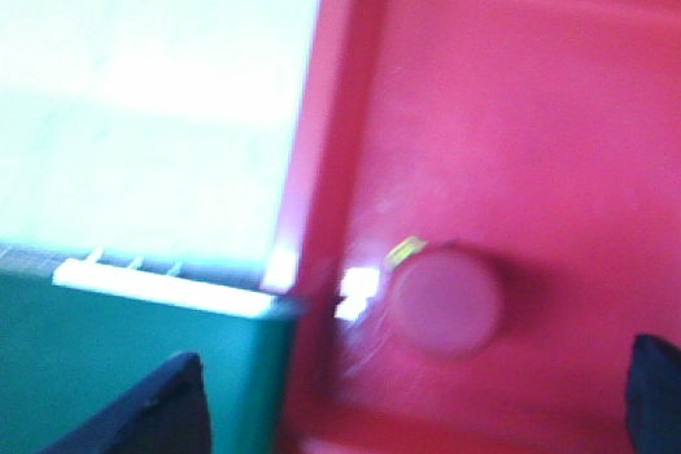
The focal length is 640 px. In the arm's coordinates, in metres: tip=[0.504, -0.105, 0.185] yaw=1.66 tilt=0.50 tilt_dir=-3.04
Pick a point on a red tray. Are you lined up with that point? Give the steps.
Red tray: pixel (566, 105)
Going straight down, the gripper lands at: (428, 360)
Gap right in the image ~ 0.063 m
Gap up in the image ~ 0.101 m
Image right, in the arm's axes = (cos(yaw), sin(yaw)) = (cos(1.66), sin(1.66)) = (-0.089, 0.996)
Image up, in the arm's axes = (-sin(yaw), cos(yaw)) = (-0.996, -0.089)
Move = gap right * image right + gap up * image up = 0.063 * (-0.089, 0.996) + 0.101 * (-0.996, -0.089) = (-0.106, 0.054) m
New position = tip + move = (0.504, -0.105) + (-0.106, 0.054) = (0.398, -0.051) m
Distance to move = sqrt((-0.106)**2 + 0.054**2) = 0.119 m
Lined up (within 0.02 m)? 0.119 >= 0.02, so no
